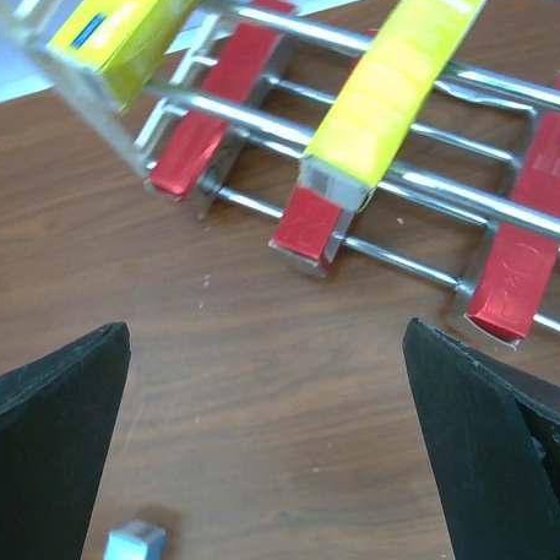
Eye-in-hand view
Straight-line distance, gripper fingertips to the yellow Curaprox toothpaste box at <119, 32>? 16.7 cm
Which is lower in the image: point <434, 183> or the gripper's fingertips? the gripper's fingertips
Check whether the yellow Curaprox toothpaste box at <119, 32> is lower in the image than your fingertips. no
